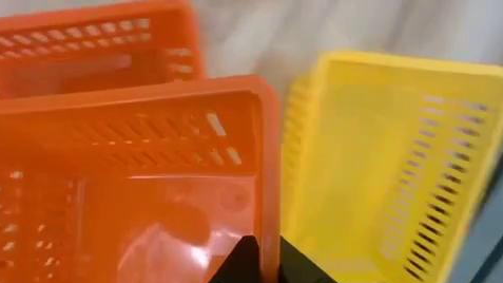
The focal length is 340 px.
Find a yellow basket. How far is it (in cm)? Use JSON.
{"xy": [395, 169], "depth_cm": 24.3}
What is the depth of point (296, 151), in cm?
19.3
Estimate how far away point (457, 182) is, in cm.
20.7
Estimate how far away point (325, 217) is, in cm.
25.1
